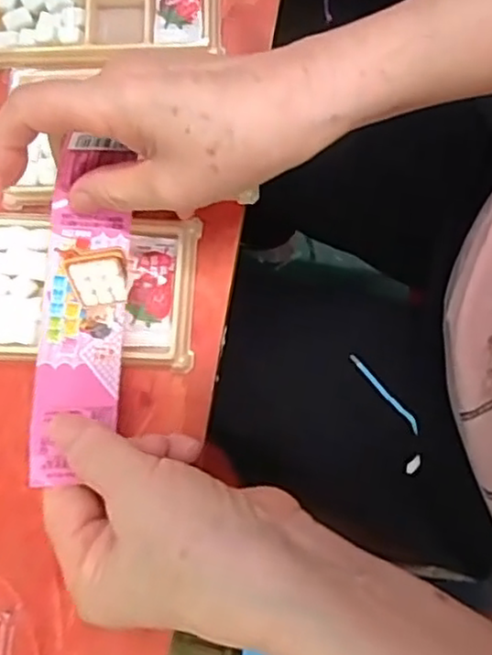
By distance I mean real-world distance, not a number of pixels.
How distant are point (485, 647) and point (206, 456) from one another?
38.2 cm

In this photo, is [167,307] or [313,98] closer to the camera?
[313,98]

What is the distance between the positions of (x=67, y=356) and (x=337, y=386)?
262mm

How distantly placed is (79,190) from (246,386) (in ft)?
0.865

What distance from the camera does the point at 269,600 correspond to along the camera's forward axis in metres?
0.253

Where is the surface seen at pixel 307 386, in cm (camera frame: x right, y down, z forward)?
(4.8, 4.2, 53.1)

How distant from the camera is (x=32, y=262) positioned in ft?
1.173

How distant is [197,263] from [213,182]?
98mm

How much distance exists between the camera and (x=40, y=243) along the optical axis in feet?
1.169

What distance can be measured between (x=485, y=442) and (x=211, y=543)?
0.637 feet

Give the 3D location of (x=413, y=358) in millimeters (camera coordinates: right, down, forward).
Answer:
(133, 21, 534)

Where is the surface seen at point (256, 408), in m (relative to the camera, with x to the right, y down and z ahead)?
(0.010, 0.058, 0.532)

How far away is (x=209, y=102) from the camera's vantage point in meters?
0.254

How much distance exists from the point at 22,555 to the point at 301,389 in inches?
9.25

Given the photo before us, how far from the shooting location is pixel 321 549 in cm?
27.7

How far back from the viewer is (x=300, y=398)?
0.528 m

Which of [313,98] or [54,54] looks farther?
[54,54]

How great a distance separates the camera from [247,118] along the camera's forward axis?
254 mm

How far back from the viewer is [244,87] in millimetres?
256

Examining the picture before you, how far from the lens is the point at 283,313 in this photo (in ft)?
1.802
